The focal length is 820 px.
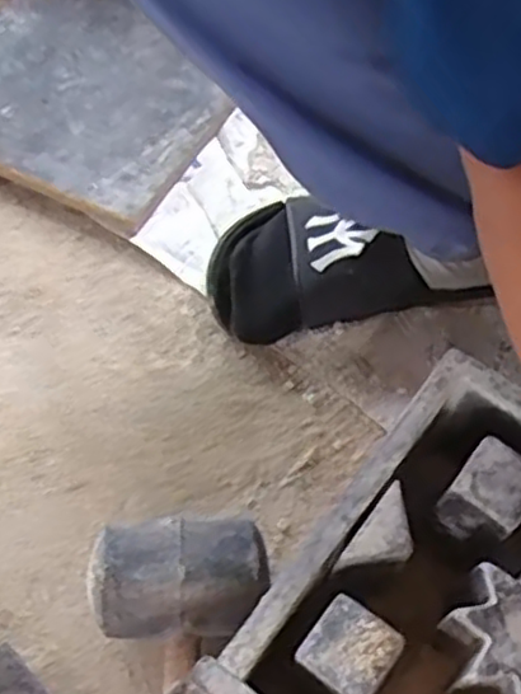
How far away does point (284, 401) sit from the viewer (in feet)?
1.966

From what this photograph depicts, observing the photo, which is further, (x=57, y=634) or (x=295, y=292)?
(x=295, y=292)

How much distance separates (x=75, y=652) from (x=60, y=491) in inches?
4.14

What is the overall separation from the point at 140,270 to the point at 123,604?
29.1cm

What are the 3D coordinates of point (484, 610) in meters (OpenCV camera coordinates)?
(0.109, 0.128, 0.392)

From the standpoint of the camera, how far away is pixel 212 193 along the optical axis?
69.4 cm

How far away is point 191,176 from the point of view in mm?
700

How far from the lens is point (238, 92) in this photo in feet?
1.596

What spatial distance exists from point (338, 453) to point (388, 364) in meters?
0.085

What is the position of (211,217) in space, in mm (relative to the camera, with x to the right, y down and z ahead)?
(-39, -105, 678)

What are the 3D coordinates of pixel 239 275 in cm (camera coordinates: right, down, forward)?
(-1.5, -5.4, 62.3)

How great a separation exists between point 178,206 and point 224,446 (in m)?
0.220

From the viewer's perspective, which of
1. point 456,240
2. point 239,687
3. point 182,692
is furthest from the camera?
point 456,240

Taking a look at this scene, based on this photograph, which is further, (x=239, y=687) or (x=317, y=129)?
(x=317, y=129)

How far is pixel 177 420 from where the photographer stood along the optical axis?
0.586m

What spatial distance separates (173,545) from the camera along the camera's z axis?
18.39 inches

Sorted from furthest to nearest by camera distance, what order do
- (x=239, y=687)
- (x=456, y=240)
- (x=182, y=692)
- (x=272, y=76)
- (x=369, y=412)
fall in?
(x=369, y=412), (x=456, y=240), (x=272, y=76), (x=182, y=692), (x=239, y=687)

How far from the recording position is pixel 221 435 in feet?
1.905

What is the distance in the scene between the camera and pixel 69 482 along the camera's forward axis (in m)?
0.556

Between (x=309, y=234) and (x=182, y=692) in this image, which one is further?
(x=309, y=234)

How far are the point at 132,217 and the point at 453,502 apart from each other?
358 millimetres

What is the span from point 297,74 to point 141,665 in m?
0.364

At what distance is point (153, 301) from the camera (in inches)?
25.30
